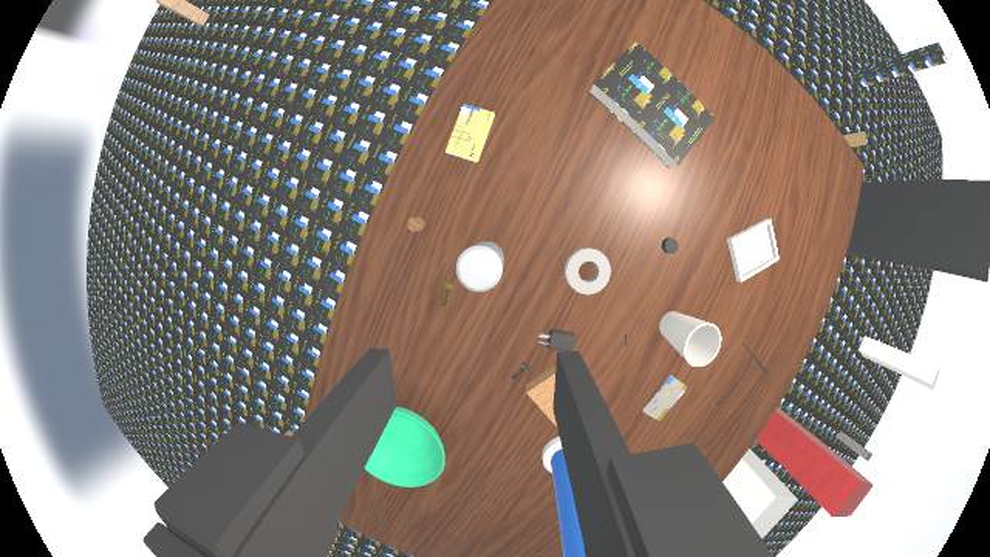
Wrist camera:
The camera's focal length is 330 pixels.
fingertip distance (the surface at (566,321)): 41.9 cm
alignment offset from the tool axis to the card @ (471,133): left by 3.9 cm, up by 17.9 cm
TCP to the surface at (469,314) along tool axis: 39.1 cm
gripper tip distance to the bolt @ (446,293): 39.6 cm
